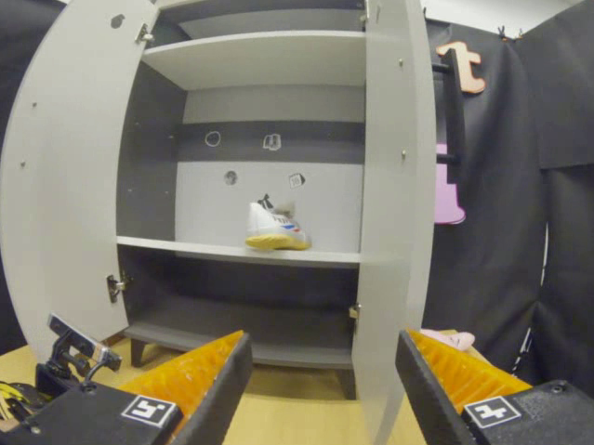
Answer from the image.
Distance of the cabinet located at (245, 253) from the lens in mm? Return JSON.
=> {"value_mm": 463}
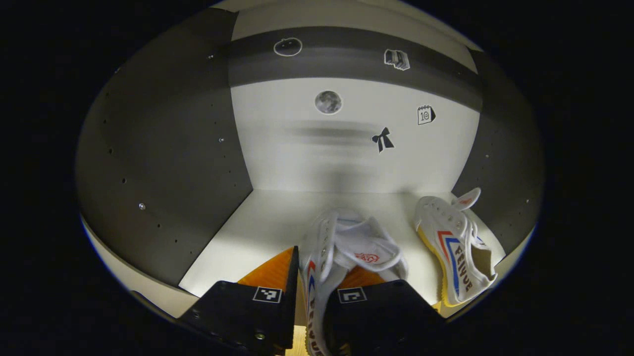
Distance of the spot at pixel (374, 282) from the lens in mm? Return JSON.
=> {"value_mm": 70}
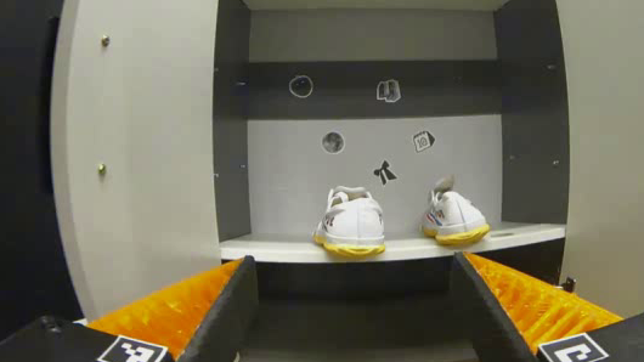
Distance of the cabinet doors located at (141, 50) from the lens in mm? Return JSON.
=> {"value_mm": 238}
